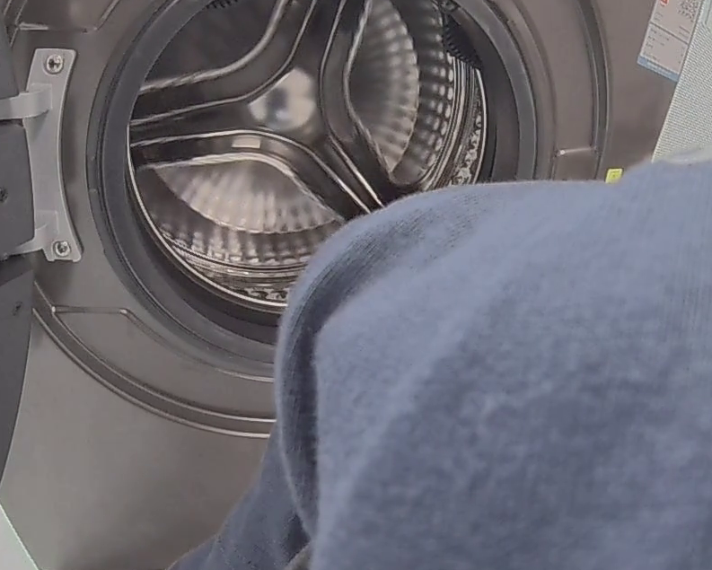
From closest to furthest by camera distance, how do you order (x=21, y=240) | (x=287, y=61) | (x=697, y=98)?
(x=21, y=240), (x=287, y=61), (x=697, y=98)

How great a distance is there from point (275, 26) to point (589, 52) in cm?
35.8

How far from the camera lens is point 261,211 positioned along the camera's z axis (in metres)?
0.621

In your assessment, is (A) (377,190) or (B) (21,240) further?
(A) (377,190)

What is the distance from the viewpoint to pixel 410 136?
2.088 feet

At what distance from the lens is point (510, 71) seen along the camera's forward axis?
0.300 meters

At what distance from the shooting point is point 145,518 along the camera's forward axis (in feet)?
1.396

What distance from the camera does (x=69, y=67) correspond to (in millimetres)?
235

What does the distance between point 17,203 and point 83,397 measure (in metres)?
0.176

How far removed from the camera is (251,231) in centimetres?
62.5

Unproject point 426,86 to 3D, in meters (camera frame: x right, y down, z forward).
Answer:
(0.092, -0.277, 0.609)

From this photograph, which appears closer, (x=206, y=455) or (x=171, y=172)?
(x=206, y=455)

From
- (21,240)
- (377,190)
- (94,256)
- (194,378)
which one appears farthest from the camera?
(377,190)

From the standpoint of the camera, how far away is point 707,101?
1.393 metres

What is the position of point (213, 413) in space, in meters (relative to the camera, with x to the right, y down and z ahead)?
(-0.121, 0.107, 0.385)

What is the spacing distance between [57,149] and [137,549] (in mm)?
409

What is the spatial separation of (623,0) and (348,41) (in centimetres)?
33.6

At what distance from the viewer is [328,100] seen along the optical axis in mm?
556

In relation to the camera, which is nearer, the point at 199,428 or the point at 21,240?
the point at 21,240

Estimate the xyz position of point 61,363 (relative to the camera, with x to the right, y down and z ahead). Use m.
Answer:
(-0.217, 0.060, 0.320)

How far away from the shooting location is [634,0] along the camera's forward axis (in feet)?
0.940

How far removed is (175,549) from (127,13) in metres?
0.497

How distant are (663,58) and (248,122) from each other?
0.463m
